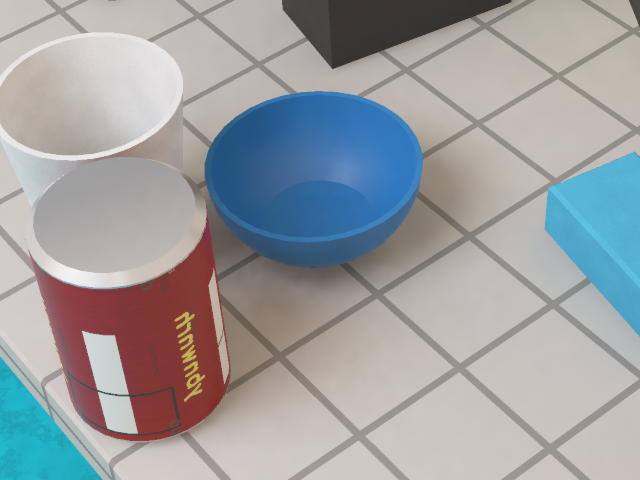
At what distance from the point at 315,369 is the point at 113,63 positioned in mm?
172

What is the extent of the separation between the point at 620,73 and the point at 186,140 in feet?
0.784

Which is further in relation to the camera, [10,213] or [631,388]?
[10,213]

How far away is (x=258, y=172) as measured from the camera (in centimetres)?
75.2

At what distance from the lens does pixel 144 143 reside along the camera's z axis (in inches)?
25.25

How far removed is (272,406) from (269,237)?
77 millimetres

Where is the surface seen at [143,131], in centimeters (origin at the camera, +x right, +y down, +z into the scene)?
(-8.5, -5.2, 72.0)

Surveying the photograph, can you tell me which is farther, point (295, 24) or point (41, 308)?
point (295, 24)

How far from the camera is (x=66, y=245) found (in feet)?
1.939

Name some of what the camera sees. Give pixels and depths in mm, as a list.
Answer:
- can [131, 296]: 585 mm

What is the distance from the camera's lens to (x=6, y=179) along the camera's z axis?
78.0 centimetres

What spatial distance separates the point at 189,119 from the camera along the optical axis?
0.806m

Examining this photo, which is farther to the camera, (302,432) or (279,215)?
(279,215)

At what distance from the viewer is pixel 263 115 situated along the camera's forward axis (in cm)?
74.7

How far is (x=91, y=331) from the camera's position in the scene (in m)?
0.601

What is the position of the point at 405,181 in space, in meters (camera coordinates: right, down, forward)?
(0.042, -0.029, 0.729)

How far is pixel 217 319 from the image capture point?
0.638m

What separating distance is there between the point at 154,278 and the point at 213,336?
6.3cm
